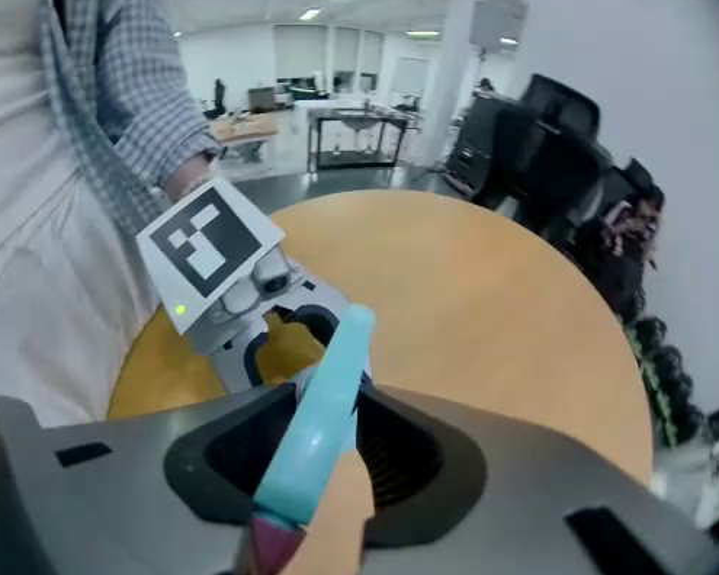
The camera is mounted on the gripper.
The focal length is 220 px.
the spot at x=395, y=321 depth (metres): 0.32
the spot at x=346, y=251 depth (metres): 0.38
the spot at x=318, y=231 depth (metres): 0.40
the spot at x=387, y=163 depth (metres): 2.30
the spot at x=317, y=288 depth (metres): 0.18
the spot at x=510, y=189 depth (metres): 0.84
